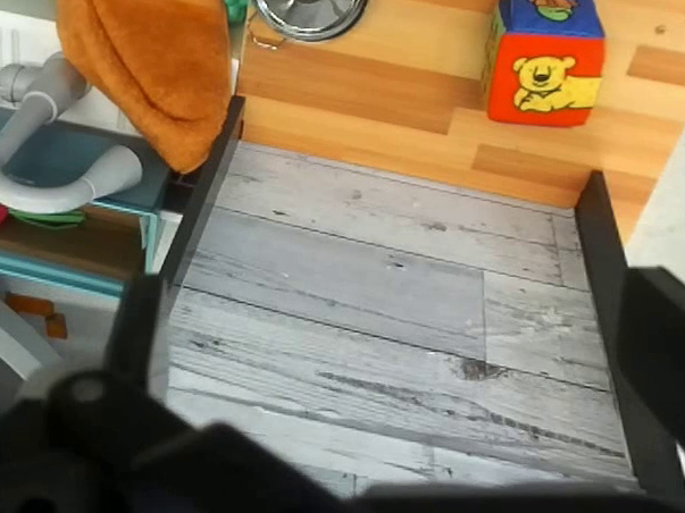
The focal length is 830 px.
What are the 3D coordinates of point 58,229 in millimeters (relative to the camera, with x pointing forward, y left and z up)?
(915, 321, 30)

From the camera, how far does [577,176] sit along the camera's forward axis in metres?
0.816

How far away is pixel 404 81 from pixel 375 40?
4.9 cm

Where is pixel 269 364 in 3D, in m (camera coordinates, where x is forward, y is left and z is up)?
(0.667, 0.059, -0.086)

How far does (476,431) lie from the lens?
2.191 ft

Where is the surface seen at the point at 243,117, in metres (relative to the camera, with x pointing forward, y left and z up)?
(0.819, 0.099, 0.139)

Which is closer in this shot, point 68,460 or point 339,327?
point 68,460

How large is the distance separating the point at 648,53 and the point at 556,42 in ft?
0.331

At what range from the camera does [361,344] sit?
0.702m

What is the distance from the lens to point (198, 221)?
737 mm

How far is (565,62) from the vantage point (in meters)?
0.688

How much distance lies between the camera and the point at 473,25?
2.393 feet

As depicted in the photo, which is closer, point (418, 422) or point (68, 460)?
point (68, 460)

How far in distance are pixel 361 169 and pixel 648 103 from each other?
10.63 inches

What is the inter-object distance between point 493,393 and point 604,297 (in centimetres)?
16.3

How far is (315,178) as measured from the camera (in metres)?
0.837

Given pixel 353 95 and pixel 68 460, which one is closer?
pixel 68 460

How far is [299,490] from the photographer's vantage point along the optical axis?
0.277 ft

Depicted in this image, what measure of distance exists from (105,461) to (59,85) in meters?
0.779

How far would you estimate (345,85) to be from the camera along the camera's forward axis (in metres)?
0.780

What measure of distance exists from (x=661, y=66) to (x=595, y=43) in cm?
9.2
